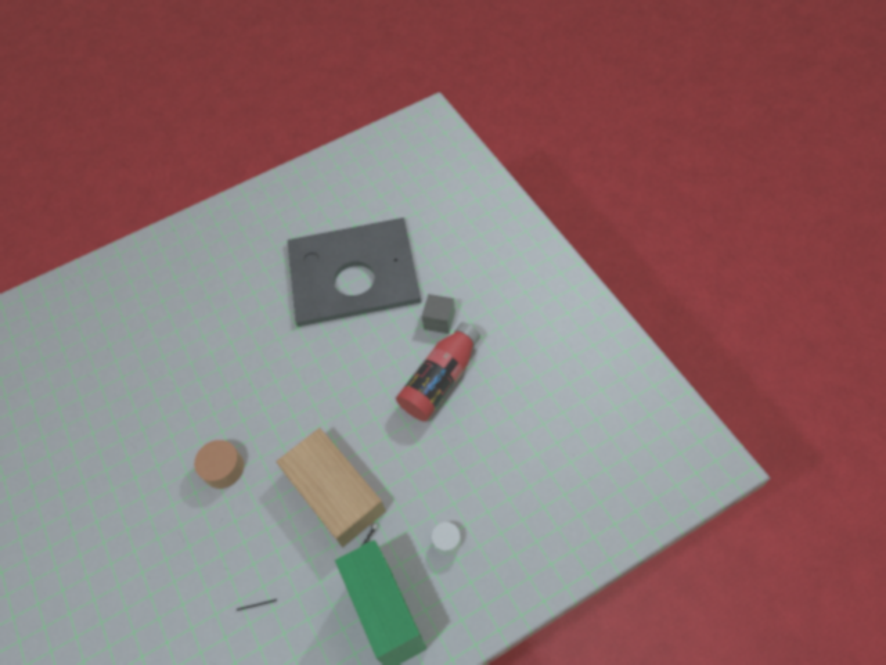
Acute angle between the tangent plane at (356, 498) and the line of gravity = 90 degrees
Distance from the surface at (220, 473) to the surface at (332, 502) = 5 inches
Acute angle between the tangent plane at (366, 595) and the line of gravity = 90 degrees
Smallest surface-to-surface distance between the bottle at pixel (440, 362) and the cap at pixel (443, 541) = 5 inches
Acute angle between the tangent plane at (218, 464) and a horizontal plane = 0 degrees
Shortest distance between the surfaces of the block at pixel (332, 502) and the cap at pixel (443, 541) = 2 inches
